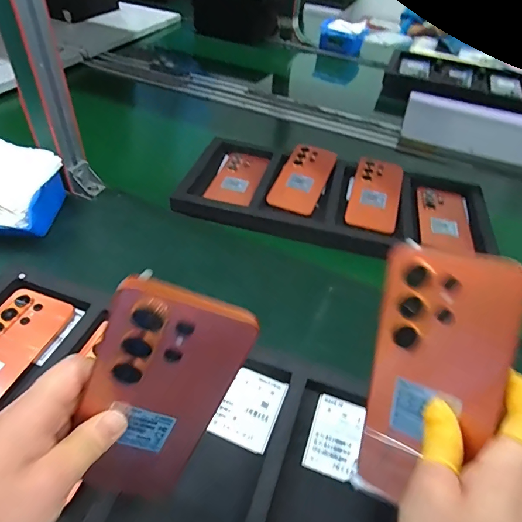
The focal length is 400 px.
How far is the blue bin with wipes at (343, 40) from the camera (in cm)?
127.4
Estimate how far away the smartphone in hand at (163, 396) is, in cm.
24.0
